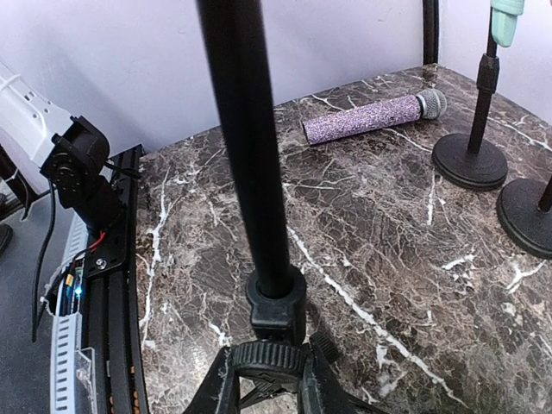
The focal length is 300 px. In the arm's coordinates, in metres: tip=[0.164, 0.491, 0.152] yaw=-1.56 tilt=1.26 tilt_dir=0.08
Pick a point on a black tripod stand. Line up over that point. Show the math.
Black tripod stand: pixel (282, 364)
Where the gripper would land: (306, 407)
Gap right in the picture ≈ 0.007 m (as if seen from straight overhead; perspective puts the point's pixel left of the landing spot)
Gap up in the picture ≈ -0.007 m (as if seen from straight overhead; perspective puts the point's pixel above the landing spot)
Picture right, in the arm's axes = (cos(yaw), sin(yaw)) = (cos(-1.56), sin(-1.56)) = (0.011, -1.000)
Picture up, in the arm's axes = (-sin(yaw), cos(yaw)) = (1.000, 0.011)
Move = gap right * picture right + gap up * picture up = 0.007 * (0.011, -1.000) + (-0.007) * (1.000, 0.011) = (-0.007, -0.007) m
New position = tip + move = (0.164, 0.491) + (-0.007, -0.007) = (0.157, 0.484) m
Distance to move = sqrt((-0.007)^2 + (-0.007)^2) = 0.010 m
Lined up before the move (within 0.02 m)? 0.010 < 0.02, so yes
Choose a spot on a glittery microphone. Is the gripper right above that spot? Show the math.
Glittery microphone: pixel (428, 105)
Where the gripper would land: (306, 407)
Gap right in the picture ≈ 0.226 m
Gap up in the picture ≈ 0.354 m
Picture right, in the arm's axes = (cos(yaw), sin(yaw)) = (cos(-1.56), sin(-1.56)) = (0.011, -1.000)
Picture up, in the arm's axes = (-sin(yaw), cos(yaw)) = (1.000, 0.011)
Move = gap right * picture right + gap up * picture up = 0.226 * (0.011, -1.000) + 0.354 * (1.000, 0.011) = (0.356, -0.222) m
New position = tip + move = (0.164, 0.491) + (0.356, -0.222) = (0.520, 0.269) m
Distance to move = sqrt(0.356^2 + (-0.222)^2) = 0.420 m
Lined up (within 0.02 m)? 0.420 >= 0.02, so no
